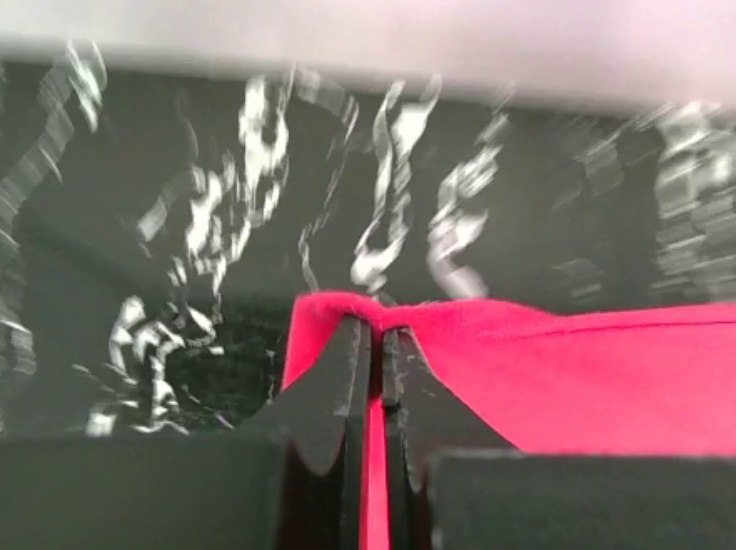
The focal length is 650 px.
The surface at 326,245 and the surface at 206,52: distance?
=> ~11.8 cm
The surface at 668,272 and the surface at 292,82: distance?
=> ~21.8 cm
The surface at 24,57 and the surface at 433,124: distance?
=> ~21.5 cm
